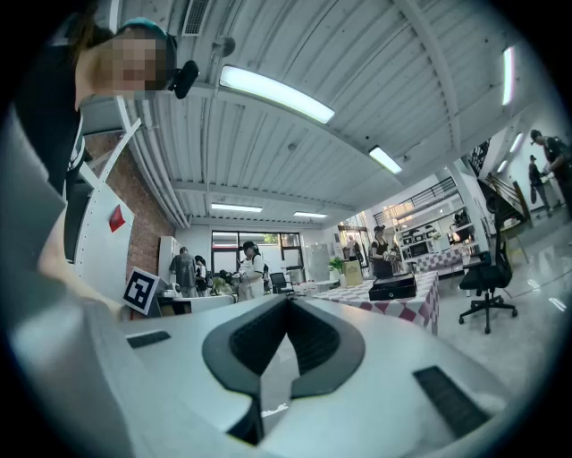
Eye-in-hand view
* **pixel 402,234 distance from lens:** 310 cm.
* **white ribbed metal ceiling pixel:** 296,170
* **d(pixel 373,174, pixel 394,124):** 147 cm.
